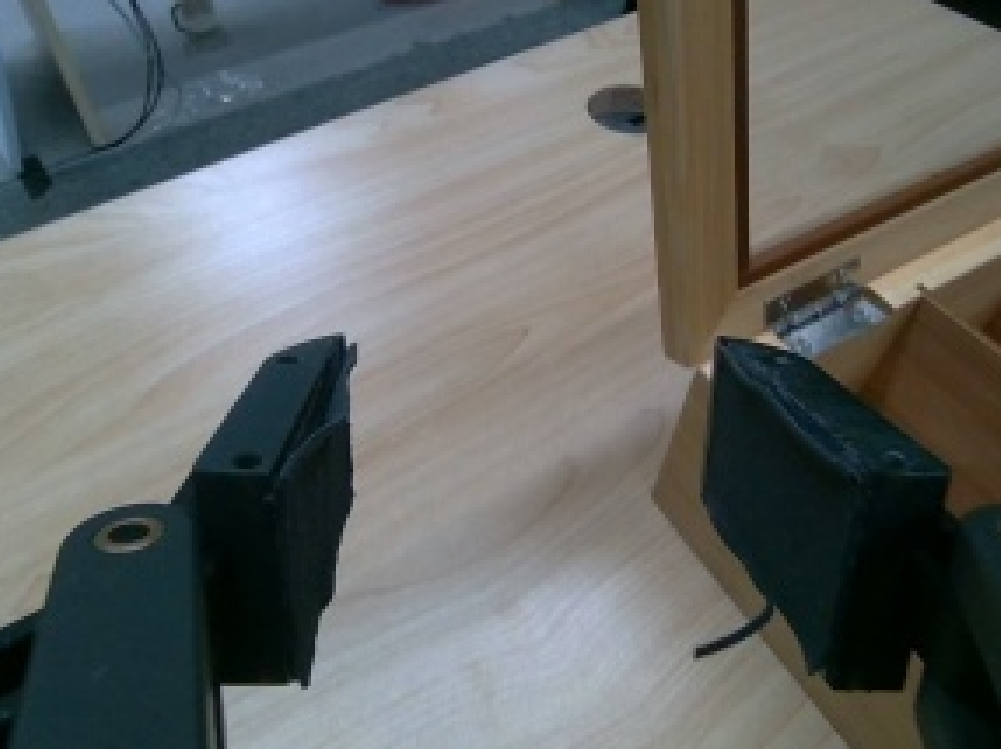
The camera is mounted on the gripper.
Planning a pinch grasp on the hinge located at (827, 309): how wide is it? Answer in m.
0.02 meters

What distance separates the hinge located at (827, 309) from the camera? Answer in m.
0.23 meters

